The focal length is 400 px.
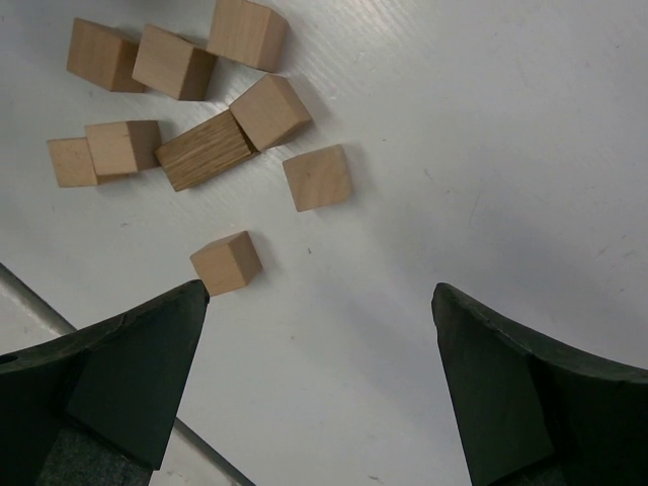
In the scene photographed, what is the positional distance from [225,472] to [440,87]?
1.133ft

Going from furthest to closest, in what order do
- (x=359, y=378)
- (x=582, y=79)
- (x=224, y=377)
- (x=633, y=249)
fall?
1. (x=224, y=377)
2. (x=359, y=378)
3. (x=633, y=249)
4. (x=582, y=79)

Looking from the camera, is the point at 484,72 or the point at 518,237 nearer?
the point at 484,72

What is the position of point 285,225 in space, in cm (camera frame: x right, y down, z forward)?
(-3.1, -1.0, 26.3)

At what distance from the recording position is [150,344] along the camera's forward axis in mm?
106

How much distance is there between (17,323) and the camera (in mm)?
326

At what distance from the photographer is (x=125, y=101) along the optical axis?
25.7 centimetres

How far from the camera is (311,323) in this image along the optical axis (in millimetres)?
282

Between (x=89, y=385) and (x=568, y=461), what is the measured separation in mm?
91

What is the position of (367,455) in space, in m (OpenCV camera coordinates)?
(0.027, 0.168, 0.310)

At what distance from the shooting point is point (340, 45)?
223mm

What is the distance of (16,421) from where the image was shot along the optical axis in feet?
0.205

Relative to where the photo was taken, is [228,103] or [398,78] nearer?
[398,78]

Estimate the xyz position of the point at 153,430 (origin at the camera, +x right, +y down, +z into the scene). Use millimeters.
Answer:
(-49, 52, 109)

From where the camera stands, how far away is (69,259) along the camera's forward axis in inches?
12.00

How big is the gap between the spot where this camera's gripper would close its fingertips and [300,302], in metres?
0.133

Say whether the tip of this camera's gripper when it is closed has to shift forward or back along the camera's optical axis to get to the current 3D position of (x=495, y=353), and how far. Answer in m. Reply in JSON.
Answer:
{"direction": "back", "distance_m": 0.058}

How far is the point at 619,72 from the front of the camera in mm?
203

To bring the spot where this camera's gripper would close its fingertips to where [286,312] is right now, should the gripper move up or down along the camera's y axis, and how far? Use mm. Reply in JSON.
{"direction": "down", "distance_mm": 32}

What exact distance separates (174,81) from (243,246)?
0.344ft

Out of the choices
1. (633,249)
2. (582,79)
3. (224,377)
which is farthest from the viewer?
(224,377)

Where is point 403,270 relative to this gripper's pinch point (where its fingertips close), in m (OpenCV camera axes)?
(0.051, 0.001, 0.108)

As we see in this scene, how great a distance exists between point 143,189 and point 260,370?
15.7 centimetres

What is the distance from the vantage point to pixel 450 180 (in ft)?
0.771

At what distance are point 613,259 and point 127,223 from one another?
31.9 centimetres

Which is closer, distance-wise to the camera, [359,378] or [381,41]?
[381,41]

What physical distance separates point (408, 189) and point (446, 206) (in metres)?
0.025
